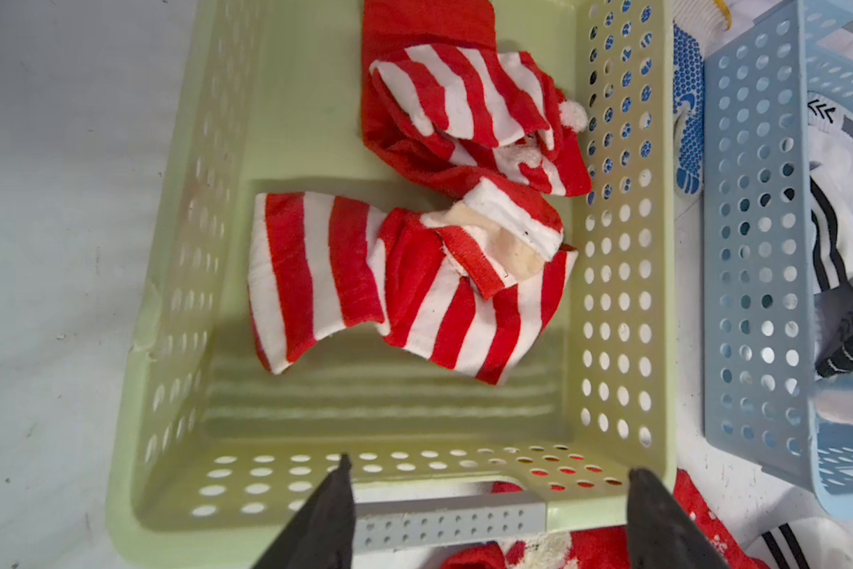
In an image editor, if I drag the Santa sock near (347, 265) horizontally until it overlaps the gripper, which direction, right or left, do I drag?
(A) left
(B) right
B
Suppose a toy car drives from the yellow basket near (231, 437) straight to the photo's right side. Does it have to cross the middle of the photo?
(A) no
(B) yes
B
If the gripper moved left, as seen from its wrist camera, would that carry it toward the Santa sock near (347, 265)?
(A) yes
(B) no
A
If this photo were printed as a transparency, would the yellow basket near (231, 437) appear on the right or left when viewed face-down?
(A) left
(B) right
B
